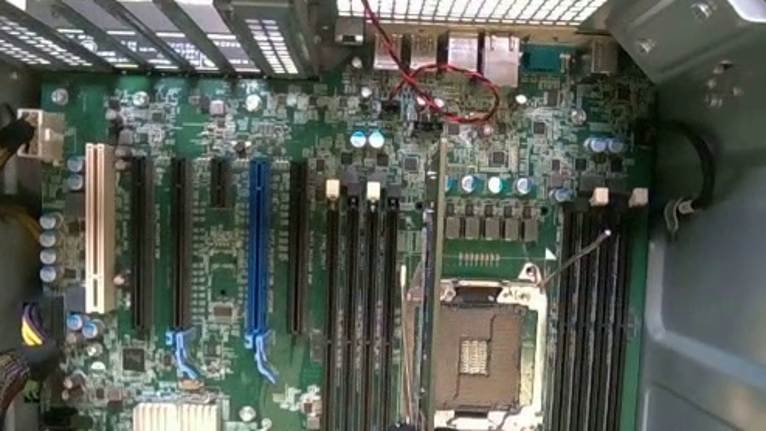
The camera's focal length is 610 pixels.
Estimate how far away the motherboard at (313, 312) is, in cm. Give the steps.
Actual size: about 30.7 cm
Endpoints: (66, 328), (642, 291)
Size in pixels = sqrt((642 - 66)^2 + (328 - 291)^2) = 577 px
Depth = focal length * actual size / size in pixels = 610 * 30.7 / 577 = 32.5 cm
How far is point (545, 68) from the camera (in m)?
0.316
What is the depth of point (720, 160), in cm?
26.6
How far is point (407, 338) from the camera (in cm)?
32.7
